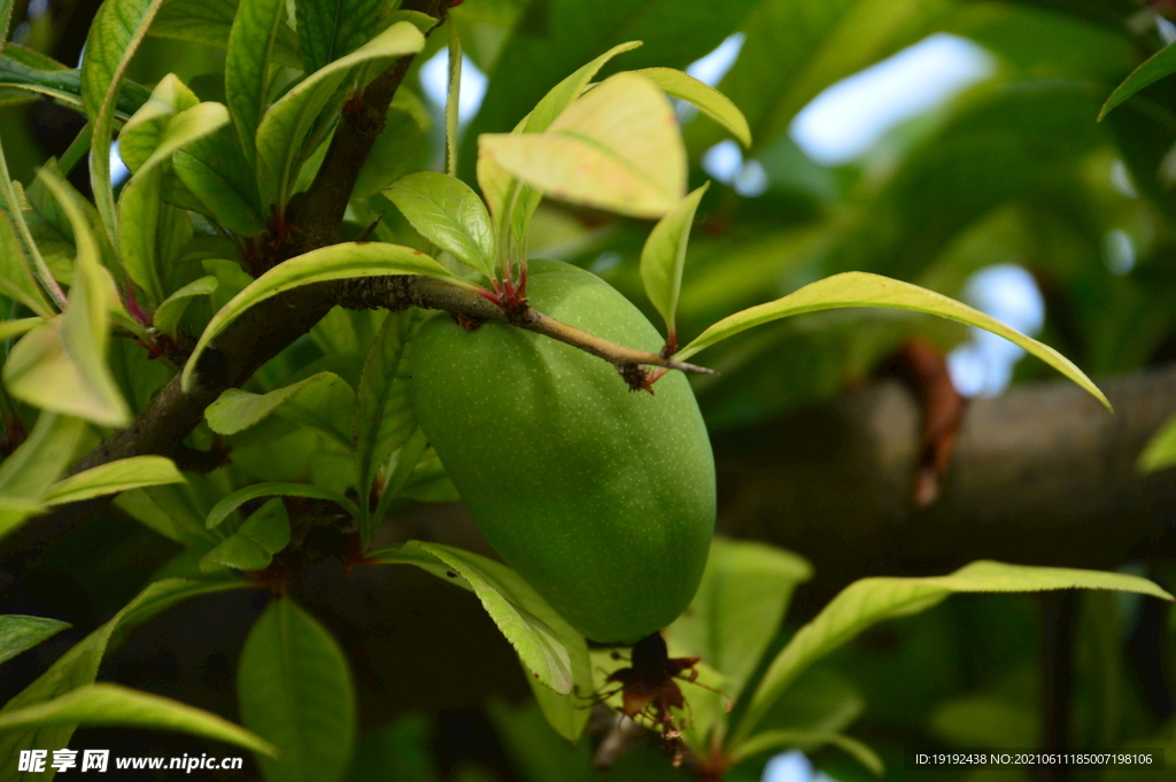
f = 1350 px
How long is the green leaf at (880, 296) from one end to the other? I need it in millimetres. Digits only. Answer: 86
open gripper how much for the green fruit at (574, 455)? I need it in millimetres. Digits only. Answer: 53
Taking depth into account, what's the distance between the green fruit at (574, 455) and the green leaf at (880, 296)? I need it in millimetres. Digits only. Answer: 72
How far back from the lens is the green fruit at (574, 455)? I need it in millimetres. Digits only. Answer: 286
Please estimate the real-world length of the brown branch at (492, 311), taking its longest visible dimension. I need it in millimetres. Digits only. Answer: 79
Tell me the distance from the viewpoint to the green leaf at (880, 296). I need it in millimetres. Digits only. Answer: 270
